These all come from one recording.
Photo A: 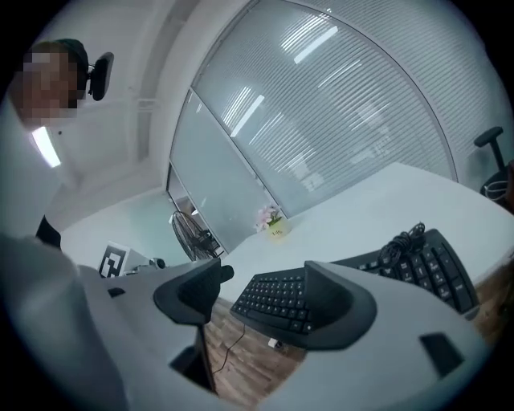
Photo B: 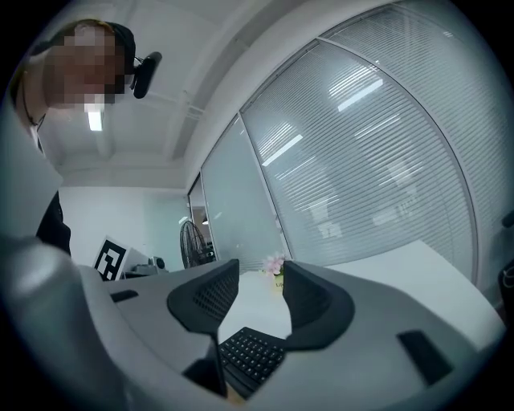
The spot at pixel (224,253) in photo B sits one hundred thirty-four centimetres from the camera.
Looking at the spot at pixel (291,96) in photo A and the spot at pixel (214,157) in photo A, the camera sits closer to the spot at pixel (291,96) in photo A.
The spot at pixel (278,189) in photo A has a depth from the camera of eighty-one centimetres.
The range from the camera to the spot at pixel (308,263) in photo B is sixty-eight centimetres.
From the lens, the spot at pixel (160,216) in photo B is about one hundred ninety-three centimetres away.
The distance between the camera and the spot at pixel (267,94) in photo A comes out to sixty-one centimetres.
